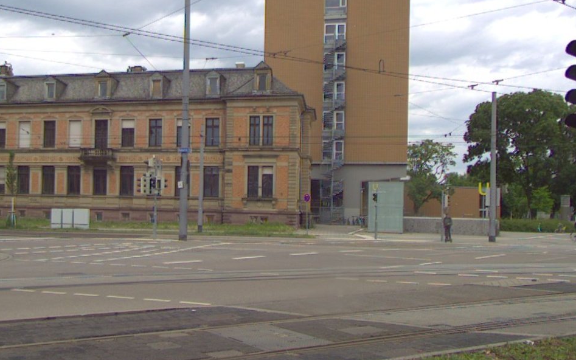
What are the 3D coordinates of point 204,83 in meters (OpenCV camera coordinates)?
(-7.37, -8.20, 52.50)

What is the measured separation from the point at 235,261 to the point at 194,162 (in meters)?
35.7

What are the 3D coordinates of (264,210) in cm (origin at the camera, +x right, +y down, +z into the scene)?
(-210, 250, 5090)

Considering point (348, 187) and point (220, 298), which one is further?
point (348, 187)

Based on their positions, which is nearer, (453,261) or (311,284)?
(311,284)

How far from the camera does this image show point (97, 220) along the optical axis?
47291 mm

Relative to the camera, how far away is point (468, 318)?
9.20 metres

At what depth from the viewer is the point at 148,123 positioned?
5294cm

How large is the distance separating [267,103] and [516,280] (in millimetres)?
38157

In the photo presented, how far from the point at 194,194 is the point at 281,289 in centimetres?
4152

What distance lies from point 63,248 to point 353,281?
12.2m

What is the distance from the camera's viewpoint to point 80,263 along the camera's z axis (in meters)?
15.3

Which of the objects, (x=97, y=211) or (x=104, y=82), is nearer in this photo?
(x=104, y=82)

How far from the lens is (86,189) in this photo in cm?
5279

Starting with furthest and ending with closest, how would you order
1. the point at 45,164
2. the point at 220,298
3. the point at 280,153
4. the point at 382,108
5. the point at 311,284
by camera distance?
the point at 382,108 > the point at 45,164 > the point at 280,153 > the point at 311,284 > the point at 220,298

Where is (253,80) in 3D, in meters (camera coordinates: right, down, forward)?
(-3.07, -8.15, 51.64)

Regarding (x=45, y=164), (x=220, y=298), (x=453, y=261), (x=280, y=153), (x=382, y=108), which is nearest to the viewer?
(x=220, y=298)

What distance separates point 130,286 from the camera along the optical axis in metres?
10.9

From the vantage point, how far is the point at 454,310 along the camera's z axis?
9889 mm

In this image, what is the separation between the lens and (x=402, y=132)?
78306 mm

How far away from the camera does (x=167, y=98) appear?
5264 cm

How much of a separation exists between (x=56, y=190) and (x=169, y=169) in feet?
36.0

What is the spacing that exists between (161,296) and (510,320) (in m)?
5.24
